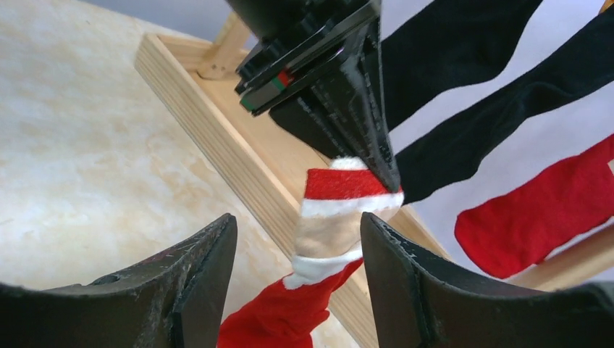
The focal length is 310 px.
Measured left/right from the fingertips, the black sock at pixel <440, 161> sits one hundred twenty-four millimetres right.
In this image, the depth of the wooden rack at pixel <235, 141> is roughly three hundred sixty-six millimetres.
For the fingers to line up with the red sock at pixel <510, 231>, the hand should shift two hundred nine millimetres right.
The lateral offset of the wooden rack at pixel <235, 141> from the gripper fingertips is seventy-nine millimetres left.
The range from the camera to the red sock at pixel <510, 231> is three hundred thirteen millimetres.
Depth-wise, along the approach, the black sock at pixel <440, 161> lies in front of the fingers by one hundred ten millimetres.
